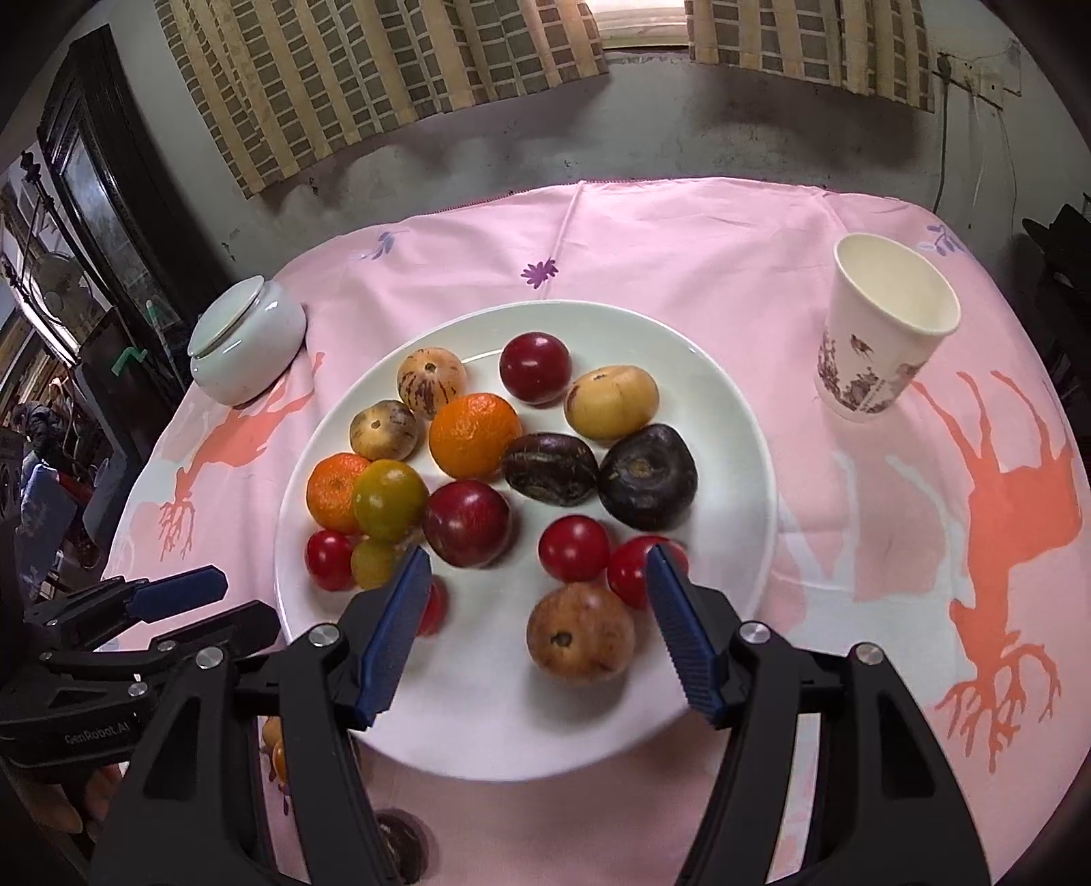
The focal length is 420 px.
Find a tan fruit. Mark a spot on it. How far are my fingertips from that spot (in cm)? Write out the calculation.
Where the fingertips would meet: pixel (544, 561), depth ~ 12.9 cm
Tan fruit: pixel (611, 401), depth ~ 18.8 cm
Forward = object depth - fingertip depth = 18.8 - 12.9 = 5.9 cm
Right of the fingertips ~ 3.1 cm
Down from the fingertips ~ -5.6 cm
Distance = sqrt(forward**2 + right**2 + down**2) = sqrt(5.9**2 + 3.1**2 + (-5.6)**2) = 8.7 cm
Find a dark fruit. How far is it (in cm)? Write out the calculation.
Pixel: (649, 471)
Edges: (604, 506), (691, 457)
Size in the image = sqrt((691 - 604)**2 + (506 - 457)**2) = 100 px
True size ~ 4.4 cm
Depth = focal length * true size / size in the image = 420 * 4.4 / 100 = 18.5 cm
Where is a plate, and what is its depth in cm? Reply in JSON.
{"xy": [475, 709], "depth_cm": 15.8}
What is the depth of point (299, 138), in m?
0.631
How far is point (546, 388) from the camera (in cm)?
22.1
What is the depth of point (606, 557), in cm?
16.2
